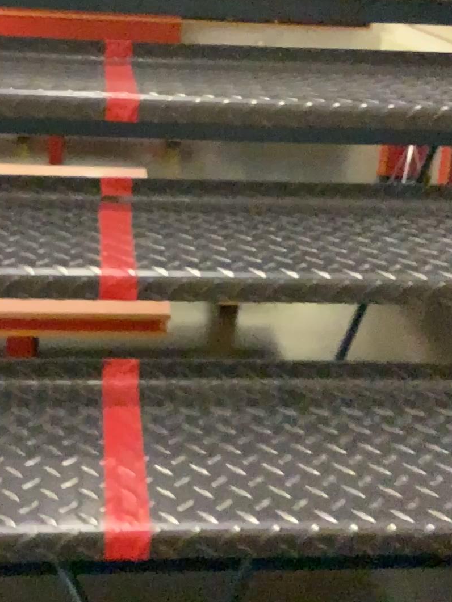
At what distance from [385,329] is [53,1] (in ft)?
2.68

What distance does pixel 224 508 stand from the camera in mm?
1029

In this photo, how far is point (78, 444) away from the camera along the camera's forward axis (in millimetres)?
1124

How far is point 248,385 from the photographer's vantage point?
126 centimetres

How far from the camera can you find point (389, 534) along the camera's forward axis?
1.04 m

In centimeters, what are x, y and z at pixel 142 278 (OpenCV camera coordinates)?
(-11, -3, 119)

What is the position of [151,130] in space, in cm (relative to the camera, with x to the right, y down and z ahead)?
(-12, -27, 143)

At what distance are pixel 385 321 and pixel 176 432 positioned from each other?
352 millimetres

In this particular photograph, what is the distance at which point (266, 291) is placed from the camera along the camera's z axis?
121 centimetres

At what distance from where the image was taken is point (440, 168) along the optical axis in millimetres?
1574

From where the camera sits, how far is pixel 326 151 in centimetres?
157

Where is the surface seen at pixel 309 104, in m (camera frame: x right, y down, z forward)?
(0.13, -0.30, 1.41)

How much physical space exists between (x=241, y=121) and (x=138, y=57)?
0.30m

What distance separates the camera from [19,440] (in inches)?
44.0

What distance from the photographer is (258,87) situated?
145 centimetres
